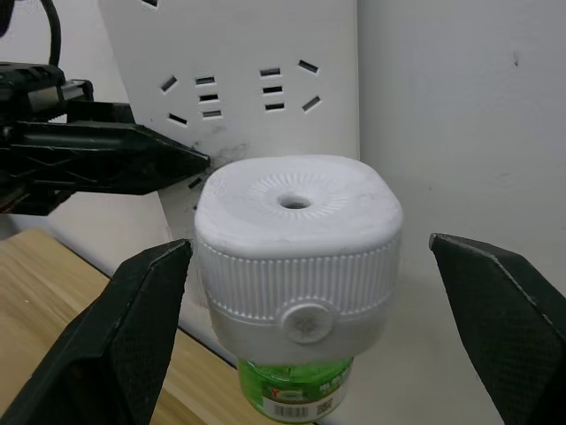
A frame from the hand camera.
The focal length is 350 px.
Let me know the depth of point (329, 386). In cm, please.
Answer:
12.2
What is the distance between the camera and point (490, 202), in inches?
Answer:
6.5
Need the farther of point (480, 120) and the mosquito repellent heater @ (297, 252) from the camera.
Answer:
point (480, 120)
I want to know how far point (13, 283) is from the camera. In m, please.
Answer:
0.458
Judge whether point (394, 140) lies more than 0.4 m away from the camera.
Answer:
No
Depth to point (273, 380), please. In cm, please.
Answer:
11.8
